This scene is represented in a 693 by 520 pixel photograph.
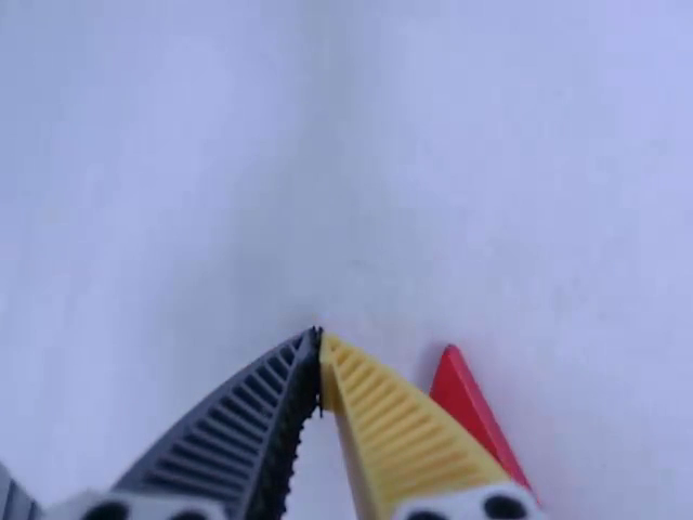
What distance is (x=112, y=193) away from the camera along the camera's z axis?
7.75 inches

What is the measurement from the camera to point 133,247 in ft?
0.63

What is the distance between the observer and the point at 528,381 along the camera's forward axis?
12.6cm

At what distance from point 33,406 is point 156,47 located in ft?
0.54

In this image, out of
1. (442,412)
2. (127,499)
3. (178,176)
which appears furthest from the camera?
(178,176)

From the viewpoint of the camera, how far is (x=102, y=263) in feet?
0.65

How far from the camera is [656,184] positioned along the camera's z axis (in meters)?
0.11

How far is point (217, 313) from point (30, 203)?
116mm

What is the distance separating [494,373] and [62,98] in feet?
0.68

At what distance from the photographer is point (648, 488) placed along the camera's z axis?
11.4 cm

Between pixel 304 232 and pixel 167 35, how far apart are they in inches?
3.82

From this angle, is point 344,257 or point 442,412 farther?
point 344,257

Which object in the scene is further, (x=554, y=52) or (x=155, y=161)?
(x=155, y=161)

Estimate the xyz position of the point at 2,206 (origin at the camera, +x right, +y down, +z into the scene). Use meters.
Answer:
(-0.161, -0.026, 0.229)

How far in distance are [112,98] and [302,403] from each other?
0.15 meters

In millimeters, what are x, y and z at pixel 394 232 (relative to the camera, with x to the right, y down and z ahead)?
(14, -8, 143)

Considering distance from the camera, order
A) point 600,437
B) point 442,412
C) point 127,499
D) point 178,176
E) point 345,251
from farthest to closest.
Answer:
1. point 178,176
2. point 345,251
3. point 600,437
4. point 442,412
5. point 127,499

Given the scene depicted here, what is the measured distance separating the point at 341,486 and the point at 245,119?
12.3 centimetres

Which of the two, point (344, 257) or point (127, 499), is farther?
point (344, 257)

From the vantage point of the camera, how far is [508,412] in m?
0.13

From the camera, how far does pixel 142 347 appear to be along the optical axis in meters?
0.19

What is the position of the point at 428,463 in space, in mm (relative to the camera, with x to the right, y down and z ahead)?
(14, 35, 86)

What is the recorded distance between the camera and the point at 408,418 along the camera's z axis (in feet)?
0.32
